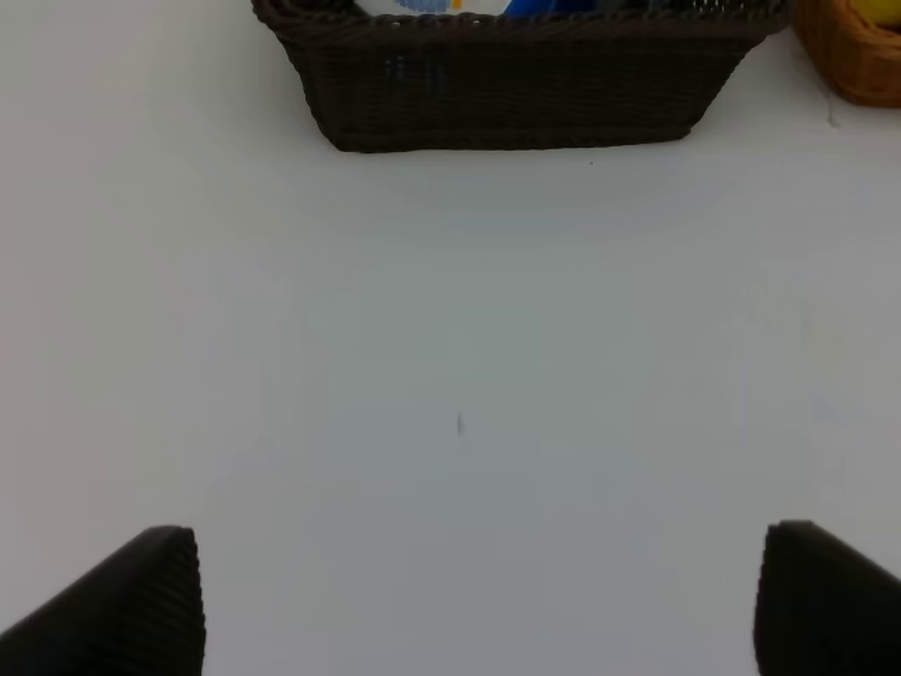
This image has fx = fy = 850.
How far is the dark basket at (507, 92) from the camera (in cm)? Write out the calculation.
Real size ≈ 25.1 cm
Edge pixels: (300, 76), (729, 76)
Size in the image = 729 − 300 = 429 px
Depth = focal length × real size ÷ size in the image = 850 × 25.1 ÷ 429 = 49.7 cm
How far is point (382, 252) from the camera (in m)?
0.491
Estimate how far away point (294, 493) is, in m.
0.399
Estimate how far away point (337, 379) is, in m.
0.438
